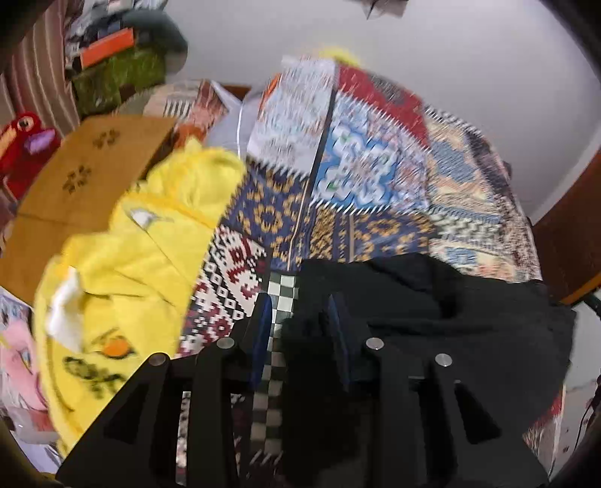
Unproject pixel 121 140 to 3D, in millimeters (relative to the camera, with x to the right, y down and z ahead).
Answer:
(-383, -221, 340)

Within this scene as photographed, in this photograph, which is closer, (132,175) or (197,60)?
(132,175)

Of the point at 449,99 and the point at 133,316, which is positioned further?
the point at 449,99

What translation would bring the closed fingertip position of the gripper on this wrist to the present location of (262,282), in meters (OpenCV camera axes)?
(-0.039, 0.005, 0.103)

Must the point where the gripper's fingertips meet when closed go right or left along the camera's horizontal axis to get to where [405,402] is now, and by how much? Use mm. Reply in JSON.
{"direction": "right", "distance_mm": 30}

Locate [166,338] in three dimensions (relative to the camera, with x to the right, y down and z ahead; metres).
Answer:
(-0.112, 0.079, 0.156)

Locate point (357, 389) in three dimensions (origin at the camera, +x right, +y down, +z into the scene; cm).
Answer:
(1.9, 4.9, 6.4)

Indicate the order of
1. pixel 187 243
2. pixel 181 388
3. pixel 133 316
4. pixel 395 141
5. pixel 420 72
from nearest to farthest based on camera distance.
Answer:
pixel 181 388
pixel 133 316
pixel 187 243
pixel 395 141
pixel 420 72

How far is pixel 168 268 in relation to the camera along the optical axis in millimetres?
188

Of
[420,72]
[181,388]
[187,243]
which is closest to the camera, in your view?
[181,388]

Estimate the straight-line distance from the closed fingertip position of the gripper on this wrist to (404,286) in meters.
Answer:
0.12

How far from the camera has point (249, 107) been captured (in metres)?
0.32

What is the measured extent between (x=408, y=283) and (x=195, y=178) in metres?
0.26

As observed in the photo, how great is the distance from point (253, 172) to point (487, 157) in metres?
0.59

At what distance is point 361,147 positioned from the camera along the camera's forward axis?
316 mm

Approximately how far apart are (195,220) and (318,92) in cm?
26.8

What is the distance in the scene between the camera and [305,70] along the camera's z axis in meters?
0.31

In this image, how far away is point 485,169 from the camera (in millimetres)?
405

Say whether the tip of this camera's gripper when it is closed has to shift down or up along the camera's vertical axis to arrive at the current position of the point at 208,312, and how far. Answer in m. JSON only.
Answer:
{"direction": "down", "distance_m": 0.026}

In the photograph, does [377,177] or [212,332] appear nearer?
[212,332]

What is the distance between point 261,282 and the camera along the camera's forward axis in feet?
0.76

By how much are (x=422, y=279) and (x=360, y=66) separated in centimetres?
118.8

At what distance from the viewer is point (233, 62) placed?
36.57 inches

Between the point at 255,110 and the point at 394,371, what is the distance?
1.195ft

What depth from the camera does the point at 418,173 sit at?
0.36 m

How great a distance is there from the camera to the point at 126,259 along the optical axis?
0.17 metres
